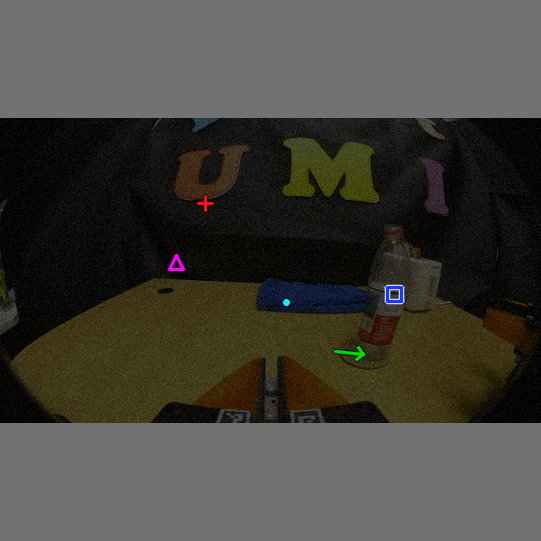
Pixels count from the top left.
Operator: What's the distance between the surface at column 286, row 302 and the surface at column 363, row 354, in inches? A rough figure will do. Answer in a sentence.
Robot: The real-world distance between the surface at column 286, row 302 and the surface at column 363, row 354 is approximately 9 in.
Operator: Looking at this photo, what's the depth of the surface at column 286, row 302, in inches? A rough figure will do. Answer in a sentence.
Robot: From the viewpoint of this photo, the surface at column 286, row 302 is 17 in away.
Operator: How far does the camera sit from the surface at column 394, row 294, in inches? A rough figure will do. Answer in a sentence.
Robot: Looking through the camera, the surface at column 394, row 294 is about 8 in away.
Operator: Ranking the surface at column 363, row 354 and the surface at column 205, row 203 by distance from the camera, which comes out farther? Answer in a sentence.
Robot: In terms of distance to the camera, between the surface at column 363, row 354 and the surface at column 205, row 203 the larger belongs to the surface at column 205, row 203.
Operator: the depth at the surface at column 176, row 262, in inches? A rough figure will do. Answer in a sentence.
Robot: The estimated depth of the surface at column 176, row 262 from the camera is 27 in.
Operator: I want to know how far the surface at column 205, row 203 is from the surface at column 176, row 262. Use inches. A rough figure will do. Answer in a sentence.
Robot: The direct distance between the surface at column 205, row 203 and the surface at column 176, row 262 works out to 11 in.
